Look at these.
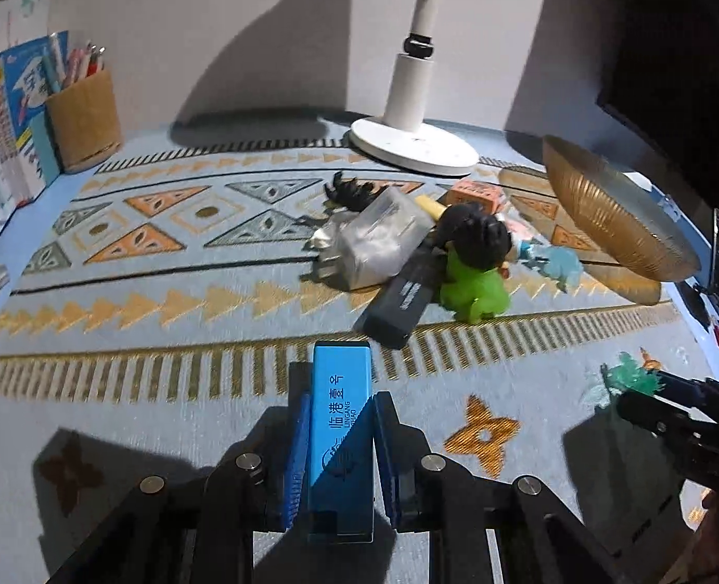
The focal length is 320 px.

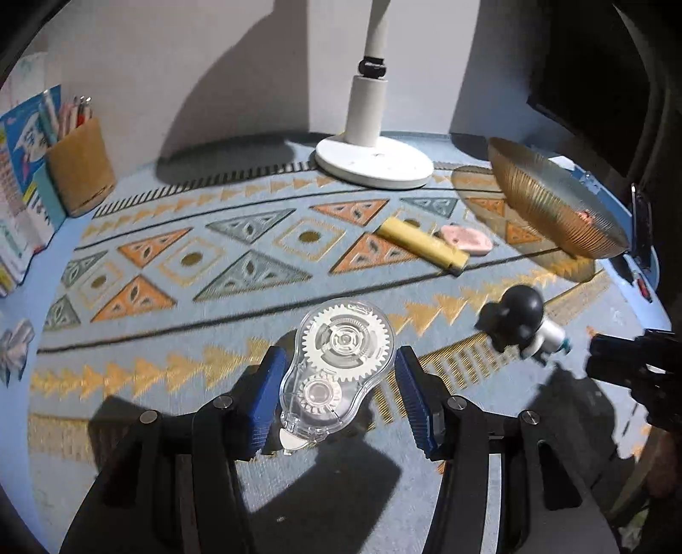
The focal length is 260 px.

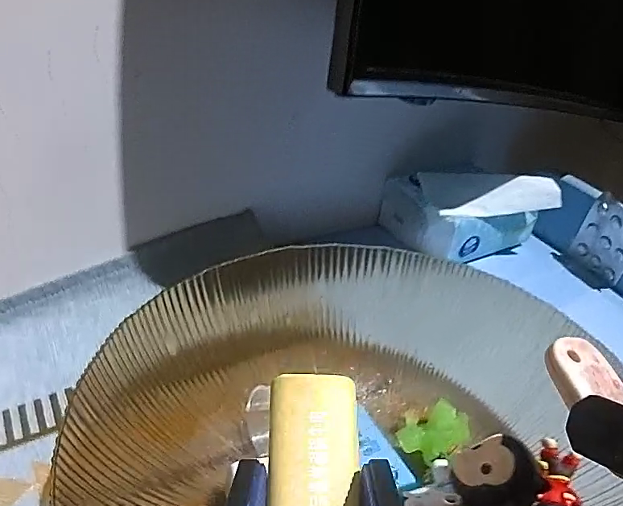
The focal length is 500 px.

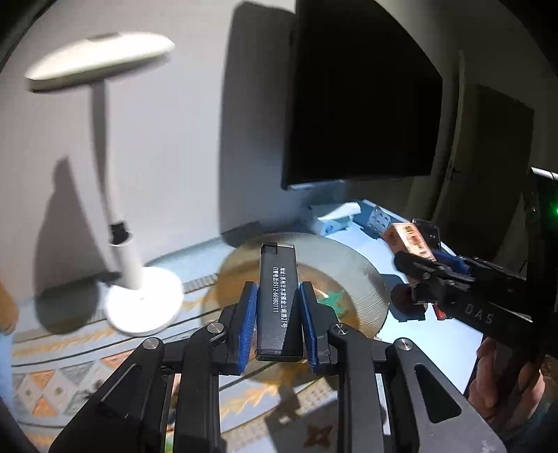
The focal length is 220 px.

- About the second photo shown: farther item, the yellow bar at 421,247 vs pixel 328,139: Pixel 328,139
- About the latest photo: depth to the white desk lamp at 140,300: 30.4 centimeters
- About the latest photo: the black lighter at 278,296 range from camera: 12.2 centimeters
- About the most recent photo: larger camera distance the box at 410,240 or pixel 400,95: Pixel 400,95
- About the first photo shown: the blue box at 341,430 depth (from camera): 10.4 centimeters
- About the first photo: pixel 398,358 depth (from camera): 15.7 centimeters
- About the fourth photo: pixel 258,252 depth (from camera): 39.7 centimeters
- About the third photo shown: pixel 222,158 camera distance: 34.8 centimeters
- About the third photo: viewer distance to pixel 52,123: 26.5 centimeters
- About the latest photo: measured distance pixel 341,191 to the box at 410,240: 53.3 centimeters
